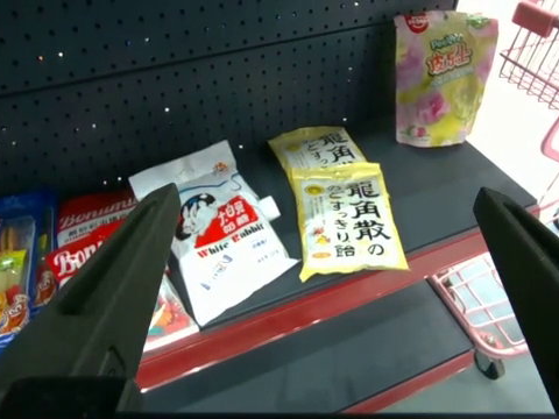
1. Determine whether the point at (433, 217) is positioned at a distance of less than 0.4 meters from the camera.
no
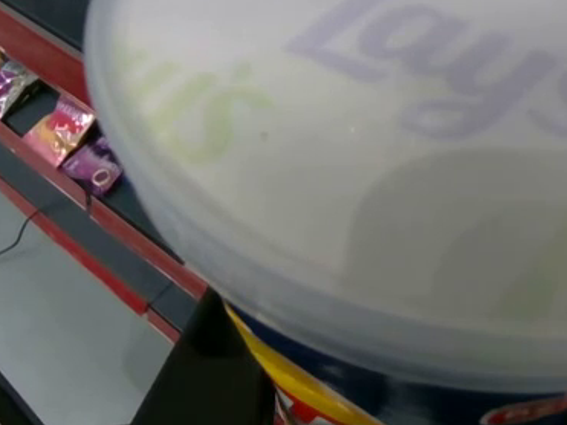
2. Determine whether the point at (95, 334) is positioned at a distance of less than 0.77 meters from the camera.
no
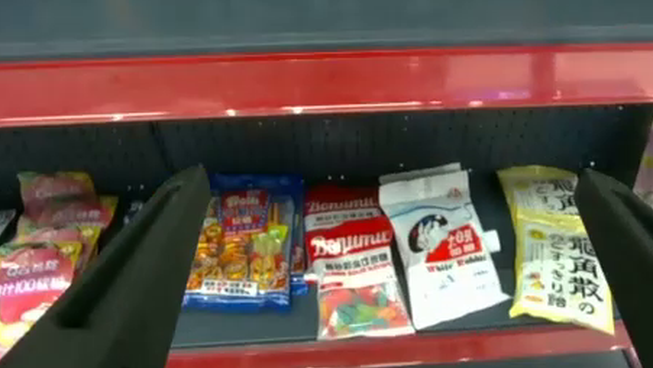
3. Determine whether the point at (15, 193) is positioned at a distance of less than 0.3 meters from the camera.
no
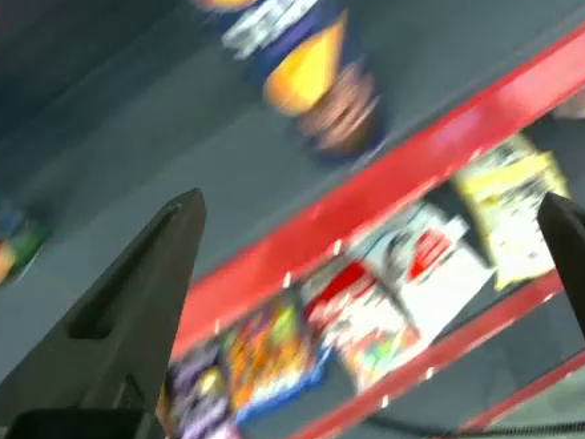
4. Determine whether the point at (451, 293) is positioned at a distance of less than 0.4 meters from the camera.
no
